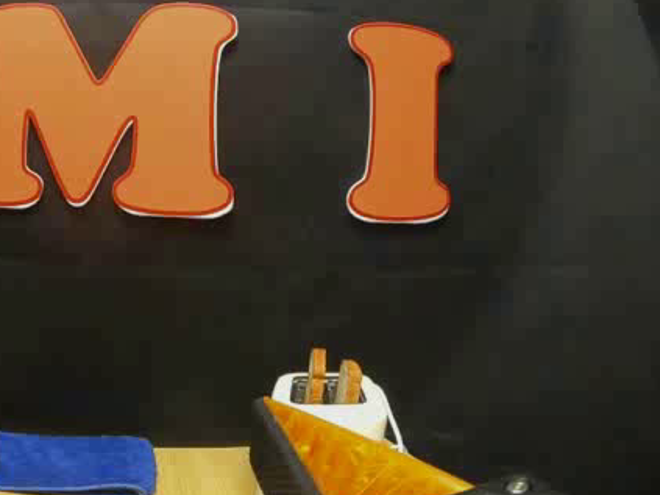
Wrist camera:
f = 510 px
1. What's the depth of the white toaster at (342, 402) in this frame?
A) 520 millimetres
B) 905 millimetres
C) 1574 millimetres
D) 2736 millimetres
A
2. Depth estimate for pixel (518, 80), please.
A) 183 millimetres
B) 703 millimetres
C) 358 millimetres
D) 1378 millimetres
B
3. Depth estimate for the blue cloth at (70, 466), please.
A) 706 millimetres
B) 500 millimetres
B
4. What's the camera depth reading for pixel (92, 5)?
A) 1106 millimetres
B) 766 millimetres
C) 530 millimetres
C
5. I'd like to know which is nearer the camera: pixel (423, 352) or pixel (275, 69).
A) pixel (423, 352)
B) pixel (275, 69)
B
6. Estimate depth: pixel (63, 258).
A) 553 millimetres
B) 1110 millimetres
A
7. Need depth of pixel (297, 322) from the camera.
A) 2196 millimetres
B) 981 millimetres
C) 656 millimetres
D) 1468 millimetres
C
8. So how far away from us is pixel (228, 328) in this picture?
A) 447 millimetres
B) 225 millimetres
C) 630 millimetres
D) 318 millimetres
C
